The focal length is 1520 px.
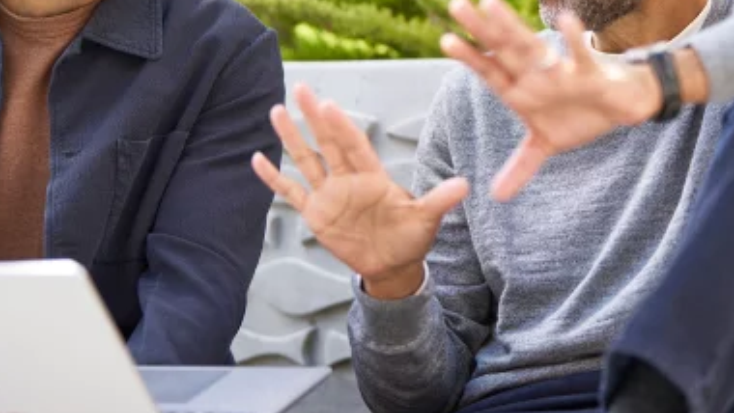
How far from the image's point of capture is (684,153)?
1857mm

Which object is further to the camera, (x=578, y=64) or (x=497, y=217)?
(x=497, y=217)

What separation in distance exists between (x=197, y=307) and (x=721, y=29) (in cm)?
71

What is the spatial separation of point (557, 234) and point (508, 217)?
78mm

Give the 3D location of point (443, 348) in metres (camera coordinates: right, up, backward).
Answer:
(0.09, -0.17, -1.87)

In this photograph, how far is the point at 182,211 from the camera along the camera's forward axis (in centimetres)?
188

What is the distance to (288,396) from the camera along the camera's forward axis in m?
1.59

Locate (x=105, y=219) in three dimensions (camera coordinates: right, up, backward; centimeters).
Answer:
(-32, -1, -190)

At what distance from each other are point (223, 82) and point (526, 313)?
486 mm

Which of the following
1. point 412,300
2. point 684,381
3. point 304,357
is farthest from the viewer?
point 304,357

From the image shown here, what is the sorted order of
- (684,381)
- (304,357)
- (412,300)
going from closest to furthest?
(684,381) < (412,300) < (304,357)

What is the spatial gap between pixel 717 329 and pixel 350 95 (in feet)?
3.98

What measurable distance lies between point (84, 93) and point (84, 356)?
2.07ft

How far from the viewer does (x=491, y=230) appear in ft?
6.40

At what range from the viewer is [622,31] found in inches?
81.2

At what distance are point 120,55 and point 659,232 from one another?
71 centimetres

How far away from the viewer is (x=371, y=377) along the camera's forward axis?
1852 mm

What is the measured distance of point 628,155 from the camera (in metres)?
1.90

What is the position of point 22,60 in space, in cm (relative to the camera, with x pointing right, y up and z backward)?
(-44, 19, -200)

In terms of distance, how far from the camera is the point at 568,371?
6.05 ft

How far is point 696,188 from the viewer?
5.90 feet

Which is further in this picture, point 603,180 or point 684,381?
point 603,180

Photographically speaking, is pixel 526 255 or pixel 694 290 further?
pixel 526 255
